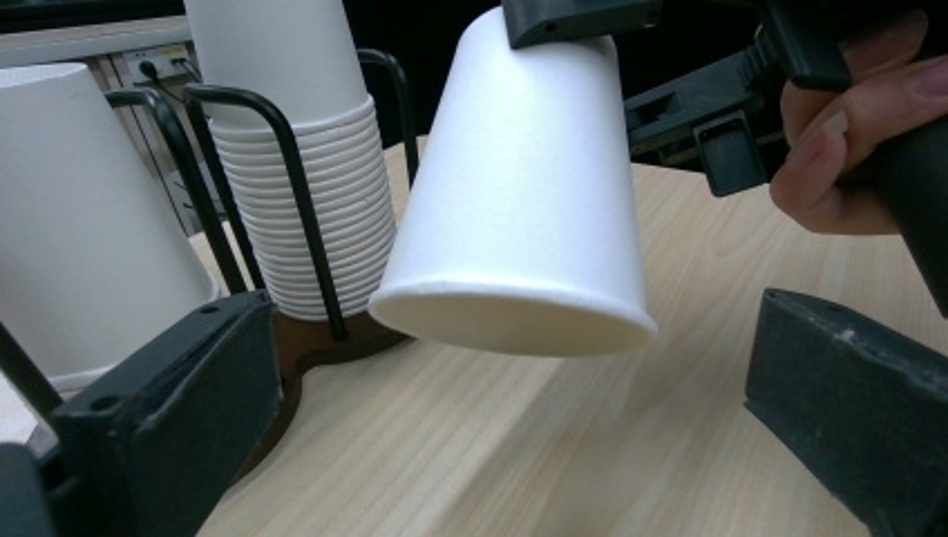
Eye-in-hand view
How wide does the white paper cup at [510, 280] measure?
5.9 cm.
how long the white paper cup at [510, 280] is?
9.1 cm.
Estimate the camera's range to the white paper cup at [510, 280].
10.5 cm.
